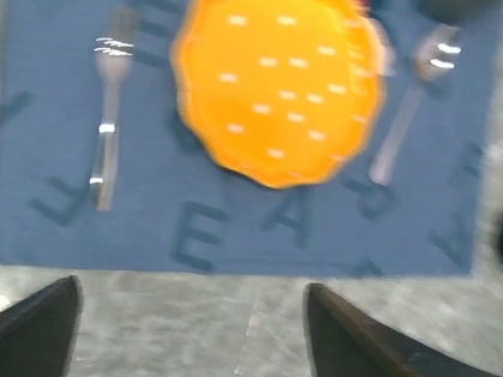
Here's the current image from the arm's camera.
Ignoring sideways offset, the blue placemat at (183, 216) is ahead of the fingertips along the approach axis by 0.198 meters.
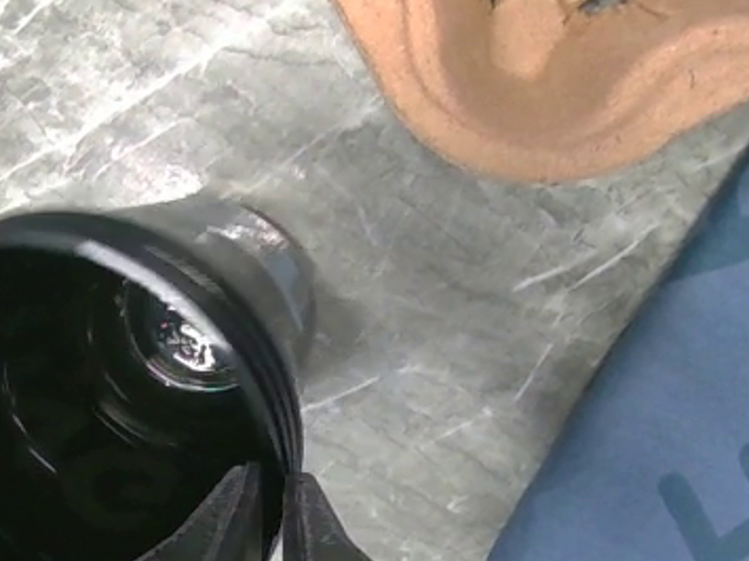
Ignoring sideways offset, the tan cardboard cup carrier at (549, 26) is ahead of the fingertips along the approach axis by 0.108 meters.
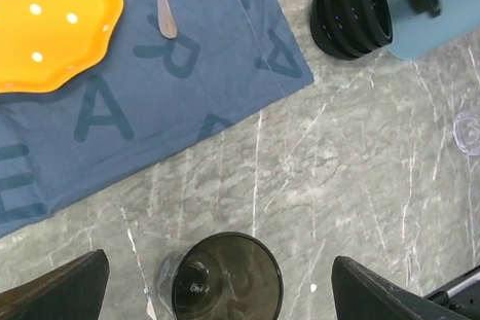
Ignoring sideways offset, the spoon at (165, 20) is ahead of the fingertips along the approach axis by 0.298 meters.
